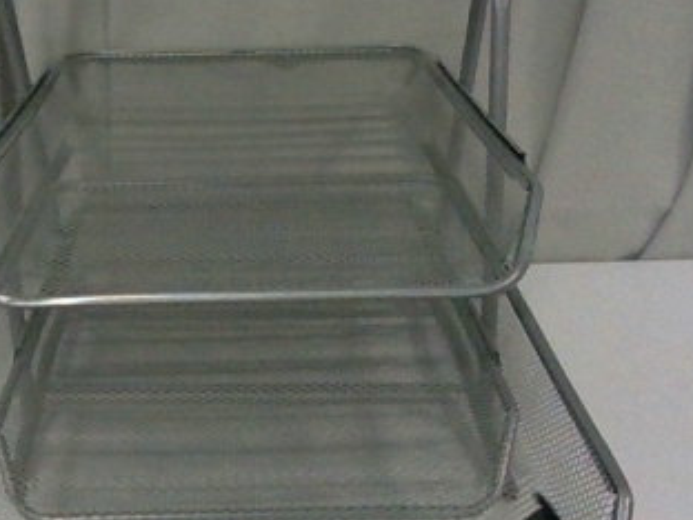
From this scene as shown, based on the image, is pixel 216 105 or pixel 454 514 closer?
pixel 454 514

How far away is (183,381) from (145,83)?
228 millimetres

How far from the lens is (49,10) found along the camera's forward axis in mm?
618

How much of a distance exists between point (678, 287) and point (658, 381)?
0.489ft

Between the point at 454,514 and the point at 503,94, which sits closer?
the point at 454,514

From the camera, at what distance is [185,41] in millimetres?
651

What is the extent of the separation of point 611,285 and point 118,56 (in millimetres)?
428

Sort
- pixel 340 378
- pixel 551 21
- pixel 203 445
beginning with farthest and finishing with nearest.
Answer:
pixel 551 21 > pixel 340 378 > pixel 203 445

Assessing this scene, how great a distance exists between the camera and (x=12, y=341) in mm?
461

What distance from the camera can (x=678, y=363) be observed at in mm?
654

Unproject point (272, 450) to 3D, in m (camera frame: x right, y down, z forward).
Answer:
(-0.045, 0.115, 0.531)

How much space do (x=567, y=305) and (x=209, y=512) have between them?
1.239 ft

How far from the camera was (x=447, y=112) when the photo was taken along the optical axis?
60.1 cm

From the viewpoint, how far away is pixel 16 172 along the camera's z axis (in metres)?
0.472

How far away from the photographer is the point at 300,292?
38.1cm

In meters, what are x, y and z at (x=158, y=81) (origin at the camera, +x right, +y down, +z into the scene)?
(-0.140, -0.133, 0.660)

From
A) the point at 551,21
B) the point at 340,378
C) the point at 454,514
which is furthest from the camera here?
the point at 551,21

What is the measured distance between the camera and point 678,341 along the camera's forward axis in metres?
0.682

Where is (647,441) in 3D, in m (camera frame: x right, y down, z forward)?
(0.183, 0.113, 0.571)

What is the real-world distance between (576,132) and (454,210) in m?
0.231

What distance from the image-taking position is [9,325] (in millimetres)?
465

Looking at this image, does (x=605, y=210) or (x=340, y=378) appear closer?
(x=340, y=378)

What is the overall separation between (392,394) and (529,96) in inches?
10.43
